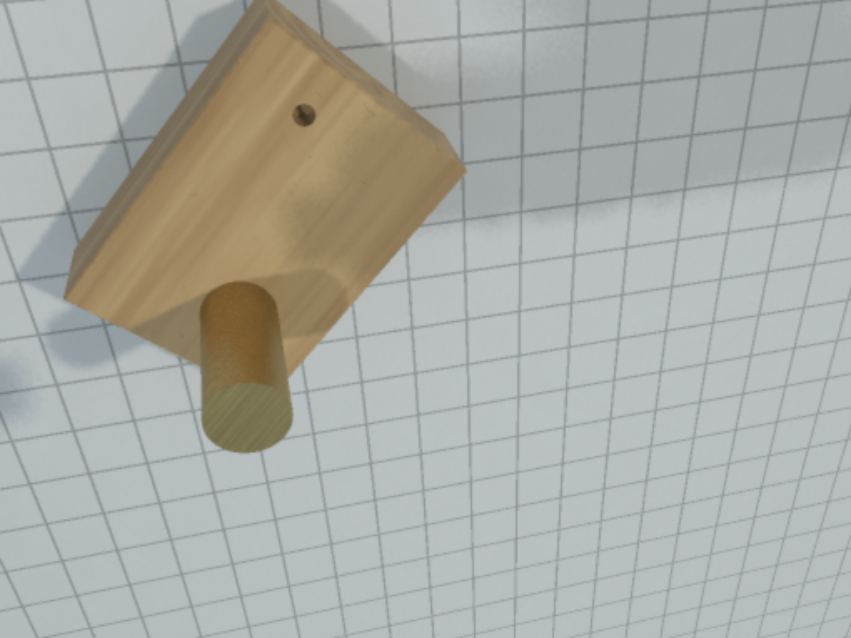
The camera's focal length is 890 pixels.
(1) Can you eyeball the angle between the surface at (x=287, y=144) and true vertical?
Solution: approx. 90°
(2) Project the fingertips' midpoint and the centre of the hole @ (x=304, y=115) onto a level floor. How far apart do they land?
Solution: approx. 4 centimetres
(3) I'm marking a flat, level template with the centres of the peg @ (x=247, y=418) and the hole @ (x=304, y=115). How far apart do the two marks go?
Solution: approx. 5 centimetres
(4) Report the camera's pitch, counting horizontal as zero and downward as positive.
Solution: approx. 55°
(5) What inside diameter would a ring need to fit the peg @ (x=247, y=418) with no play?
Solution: approx. 2 centimetres
